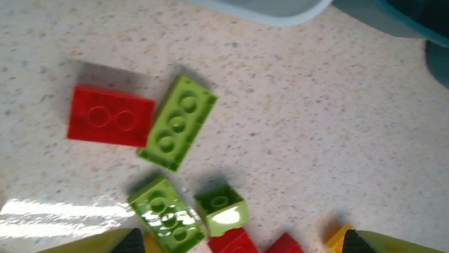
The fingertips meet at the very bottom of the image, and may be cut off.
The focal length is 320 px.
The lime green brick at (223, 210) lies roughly 5.7 inches from the fingertips.
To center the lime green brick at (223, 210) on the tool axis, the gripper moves 0.6 inches left and 3.4 inches down.
